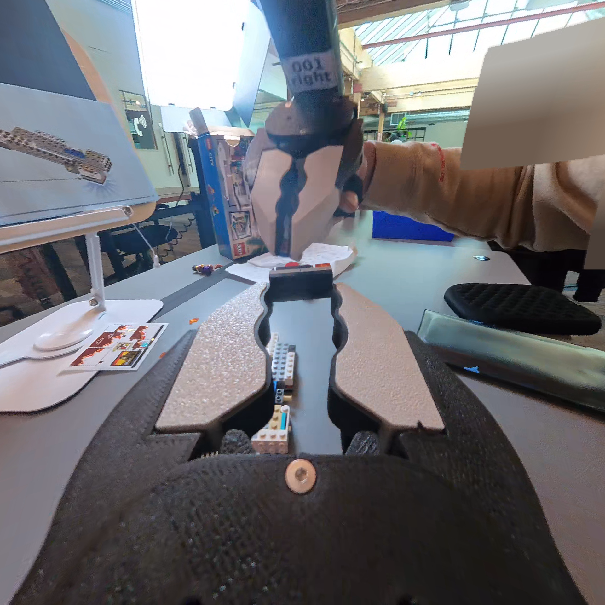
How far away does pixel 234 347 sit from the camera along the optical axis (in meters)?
0.086

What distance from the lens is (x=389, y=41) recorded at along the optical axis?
191.18 inches

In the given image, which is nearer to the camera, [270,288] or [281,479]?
[281,479]

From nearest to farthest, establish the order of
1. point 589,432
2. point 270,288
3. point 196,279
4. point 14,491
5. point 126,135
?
point 270,288 → point 14,491 → point 589,432 → point 126,135 → point 196,279

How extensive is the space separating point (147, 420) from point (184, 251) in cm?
320.3

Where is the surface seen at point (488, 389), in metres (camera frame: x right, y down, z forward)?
(0.194, 0.091, 0.265)

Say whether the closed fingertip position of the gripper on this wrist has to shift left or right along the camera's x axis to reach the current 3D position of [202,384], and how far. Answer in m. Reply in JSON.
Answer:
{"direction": "left", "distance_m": 0.028}

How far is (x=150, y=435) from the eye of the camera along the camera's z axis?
0.060 m

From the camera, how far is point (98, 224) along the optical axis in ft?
1.008

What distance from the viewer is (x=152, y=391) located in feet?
0.231

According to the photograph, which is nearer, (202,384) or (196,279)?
(202,384)

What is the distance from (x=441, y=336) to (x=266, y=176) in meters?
0.277

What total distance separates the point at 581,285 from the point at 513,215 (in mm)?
1118

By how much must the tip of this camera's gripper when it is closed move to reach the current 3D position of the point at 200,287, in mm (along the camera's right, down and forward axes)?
(-198, -20, 348)

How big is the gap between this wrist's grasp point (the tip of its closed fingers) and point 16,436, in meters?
0.296

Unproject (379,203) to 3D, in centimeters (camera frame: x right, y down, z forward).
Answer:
(9.4, -12.2, 31.1)

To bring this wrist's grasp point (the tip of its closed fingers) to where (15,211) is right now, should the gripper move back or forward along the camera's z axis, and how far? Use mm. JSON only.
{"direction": "forward", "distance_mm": 100}

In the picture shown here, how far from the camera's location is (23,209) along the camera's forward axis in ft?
0.818

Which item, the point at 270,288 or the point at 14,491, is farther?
the point at 14,491

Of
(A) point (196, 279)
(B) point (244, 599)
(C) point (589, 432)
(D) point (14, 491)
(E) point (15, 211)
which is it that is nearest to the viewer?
(B) point (244, 599)

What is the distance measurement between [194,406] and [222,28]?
0.760 meters

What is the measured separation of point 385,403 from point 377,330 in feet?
0.102

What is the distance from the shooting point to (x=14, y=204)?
0.799 ft

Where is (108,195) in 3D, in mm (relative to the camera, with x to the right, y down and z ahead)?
(-246, -135, 322)

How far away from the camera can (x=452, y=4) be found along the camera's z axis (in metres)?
3.591

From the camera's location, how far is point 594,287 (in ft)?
3.283

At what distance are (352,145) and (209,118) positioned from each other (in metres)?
0.681
